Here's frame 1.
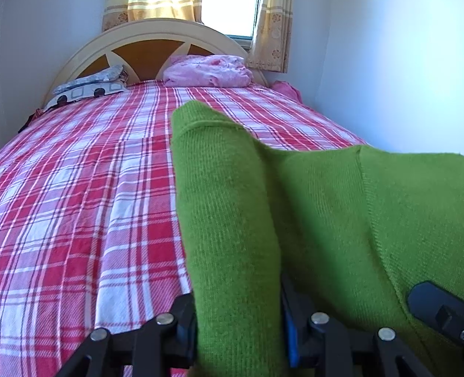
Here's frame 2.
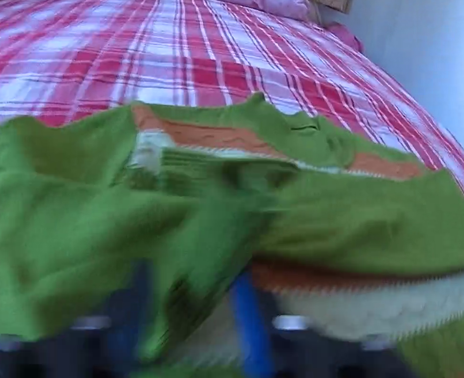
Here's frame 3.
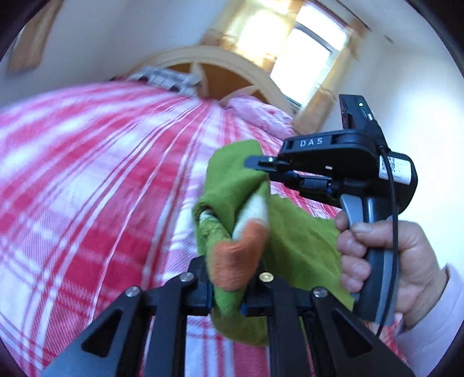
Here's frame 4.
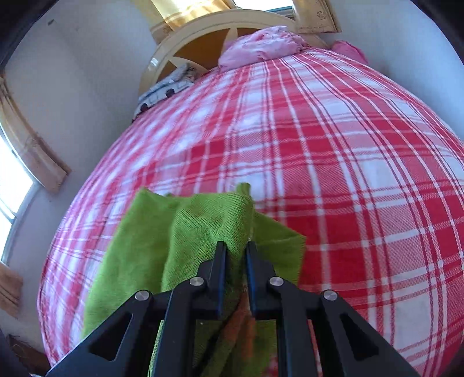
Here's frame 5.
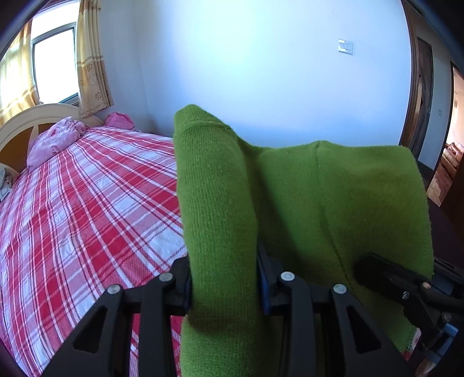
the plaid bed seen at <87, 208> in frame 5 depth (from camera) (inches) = 11.7
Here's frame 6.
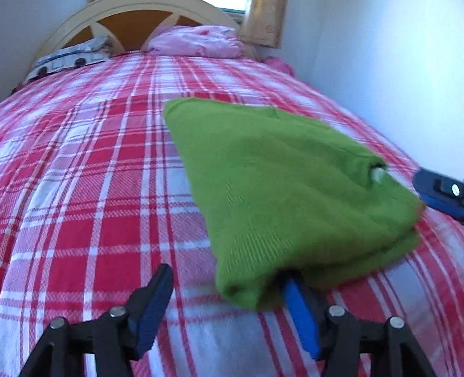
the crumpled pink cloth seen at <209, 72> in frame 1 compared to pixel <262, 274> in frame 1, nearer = pixel <262, 274> in frame 1
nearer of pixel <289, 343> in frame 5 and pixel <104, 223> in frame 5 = pixel <289, 343> in frame 5
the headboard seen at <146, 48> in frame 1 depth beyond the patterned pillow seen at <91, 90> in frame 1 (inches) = 7.8
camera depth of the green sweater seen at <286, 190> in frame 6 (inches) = 5.5
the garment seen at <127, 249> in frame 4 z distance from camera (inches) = 6.5
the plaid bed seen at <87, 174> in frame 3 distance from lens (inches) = 7.0
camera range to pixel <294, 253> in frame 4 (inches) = 5.2
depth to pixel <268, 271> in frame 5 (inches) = 3.2
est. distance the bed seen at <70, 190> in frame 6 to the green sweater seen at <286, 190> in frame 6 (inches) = 7.3
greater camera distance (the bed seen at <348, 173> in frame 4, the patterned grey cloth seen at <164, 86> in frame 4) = patterned grey cloth
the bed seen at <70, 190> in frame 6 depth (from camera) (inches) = 6.7
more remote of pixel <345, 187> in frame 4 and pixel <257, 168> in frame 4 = pixel <257, 168> in frame 4
